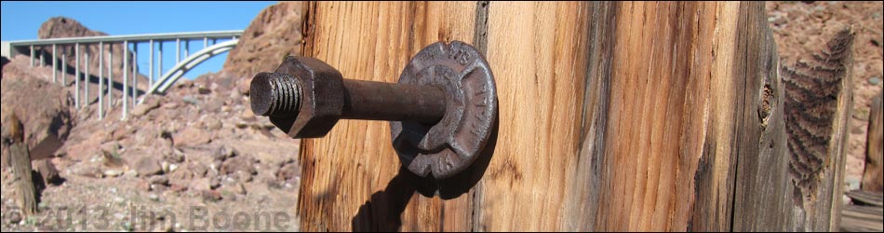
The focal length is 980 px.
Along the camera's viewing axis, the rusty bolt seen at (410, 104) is 20.0 in out.
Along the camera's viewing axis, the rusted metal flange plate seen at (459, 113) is 20.4 in out.
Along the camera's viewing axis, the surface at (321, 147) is 26.7 in out.
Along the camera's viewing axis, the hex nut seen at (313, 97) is 18.3 in out.
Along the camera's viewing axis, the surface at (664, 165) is 18.9 in out.
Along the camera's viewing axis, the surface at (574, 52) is 20.1 in out.
